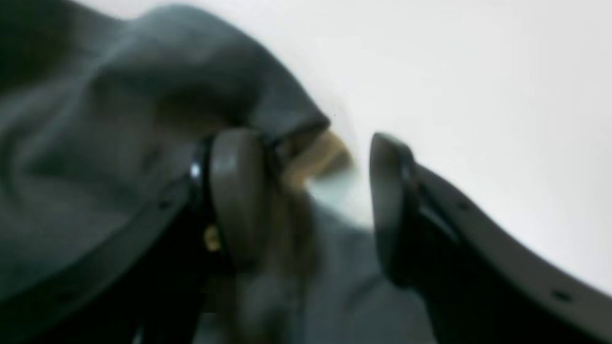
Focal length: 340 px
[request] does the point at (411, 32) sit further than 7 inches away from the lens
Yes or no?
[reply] No
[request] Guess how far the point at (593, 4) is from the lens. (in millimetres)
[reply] Estimated at 114 millimetres.
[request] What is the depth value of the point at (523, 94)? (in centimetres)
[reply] 11.9 centimetres from the camera.
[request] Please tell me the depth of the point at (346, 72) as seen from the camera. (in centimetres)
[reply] 12.0 centimetres or so.
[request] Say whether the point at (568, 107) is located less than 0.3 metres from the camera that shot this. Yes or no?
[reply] Yes
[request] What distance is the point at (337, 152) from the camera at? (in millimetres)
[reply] Somewhere near 123 millimetres.
